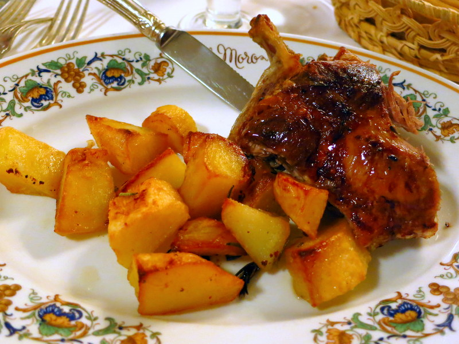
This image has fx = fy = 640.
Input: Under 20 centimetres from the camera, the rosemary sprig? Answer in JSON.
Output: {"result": false}
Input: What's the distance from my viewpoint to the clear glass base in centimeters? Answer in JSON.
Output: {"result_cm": 52.7}
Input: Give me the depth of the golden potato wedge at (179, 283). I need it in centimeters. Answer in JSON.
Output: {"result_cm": 29.1}
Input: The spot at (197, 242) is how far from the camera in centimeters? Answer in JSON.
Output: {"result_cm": 31.3}
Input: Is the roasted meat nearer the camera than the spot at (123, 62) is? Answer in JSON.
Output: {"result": true}
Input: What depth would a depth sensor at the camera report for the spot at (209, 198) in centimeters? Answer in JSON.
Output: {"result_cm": 32.7}
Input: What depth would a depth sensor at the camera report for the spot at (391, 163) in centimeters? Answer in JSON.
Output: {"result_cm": 31.3}
